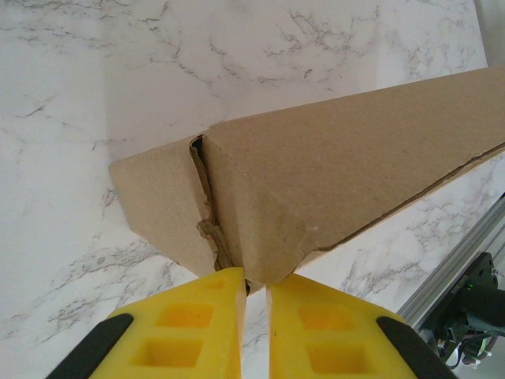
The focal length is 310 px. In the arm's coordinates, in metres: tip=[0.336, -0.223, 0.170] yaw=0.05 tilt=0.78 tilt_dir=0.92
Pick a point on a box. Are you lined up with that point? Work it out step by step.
Box: at (331, 166)
Going straight down, the gripper lands at: (252, 283)
Offset right in the picture ≈ 0.009 m
Offset up in the picture ≈ 0.036 m
Picture right, in the arm's axes = (cos(yaw), sin(yaw)) = (cos(0.05), sin(0.05)) = (0.999, 0.050)
Picture up, in the arm's axes = (-sin(yaw), cos(yaw)) = (-0.050, 0.999)
Move = offset right × picture right + offset up × picture up = 0.009 × (0.999, 0.050) + 0.036 × (-0.050, 0.999) = (0.007, 0.036) m
Goal = tip + move = (0.336, -0.223) + (0.007, 0.036) = (0.343, -0.187) m
Distance to move = √(0.007² + 0.036²) = 0.037 m
Lined up (within 0.02 m)? 0.037 ≥ 0.02, so no
